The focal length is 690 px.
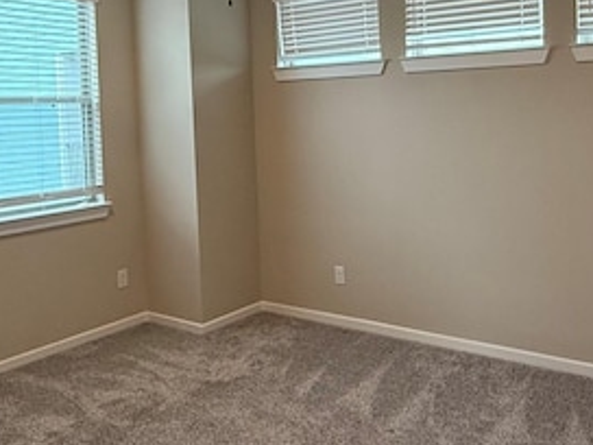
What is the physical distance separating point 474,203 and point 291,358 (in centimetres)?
137

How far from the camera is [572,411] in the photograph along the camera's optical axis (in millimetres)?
3249

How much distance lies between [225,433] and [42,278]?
1.69m

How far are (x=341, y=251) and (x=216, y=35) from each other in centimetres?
164

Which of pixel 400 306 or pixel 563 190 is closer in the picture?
pixel 563 190

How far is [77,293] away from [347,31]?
2360 mm

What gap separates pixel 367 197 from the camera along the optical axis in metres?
4.34

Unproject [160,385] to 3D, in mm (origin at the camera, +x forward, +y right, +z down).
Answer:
(3863, -706, 835)

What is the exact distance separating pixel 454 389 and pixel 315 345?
999 mm

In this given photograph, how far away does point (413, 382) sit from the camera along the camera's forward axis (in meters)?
3.69

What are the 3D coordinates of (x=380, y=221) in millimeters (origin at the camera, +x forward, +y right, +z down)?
(4303, 531, -20)

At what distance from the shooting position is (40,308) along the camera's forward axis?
433 centimetres

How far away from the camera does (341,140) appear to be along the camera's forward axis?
440 cm

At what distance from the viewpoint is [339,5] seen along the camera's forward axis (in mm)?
4242

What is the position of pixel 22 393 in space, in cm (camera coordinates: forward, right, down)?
(384, -140, 86)

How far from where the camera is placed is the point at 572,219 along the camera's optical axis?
3522 mm

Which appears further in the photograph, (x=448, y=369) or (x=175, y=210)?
(x=175, y=210)

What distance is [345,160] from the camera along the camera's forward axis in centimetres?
440

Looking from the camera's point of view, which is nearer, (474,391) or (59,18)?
(474,391)

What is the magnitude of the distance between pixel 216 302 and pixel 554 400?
2.24m

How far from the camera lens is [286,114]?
466 cm
